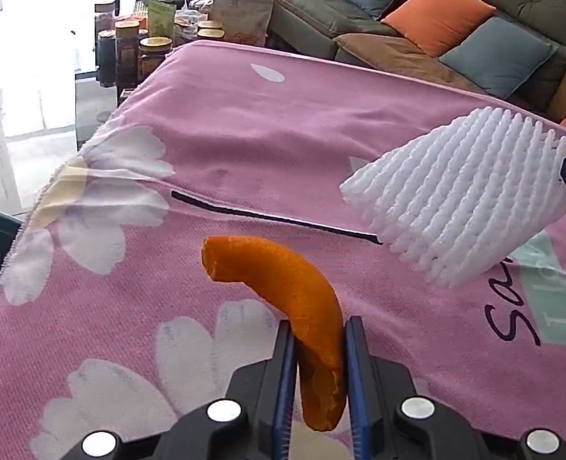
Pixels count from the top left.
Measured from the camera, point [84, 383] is 13.3 centimeters away.
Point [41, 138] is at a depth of 137.3 centimeters.
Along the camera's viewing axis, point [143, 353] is 14.8 centimeters out.
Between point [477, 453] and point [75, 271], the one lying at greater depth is point [75, 271].
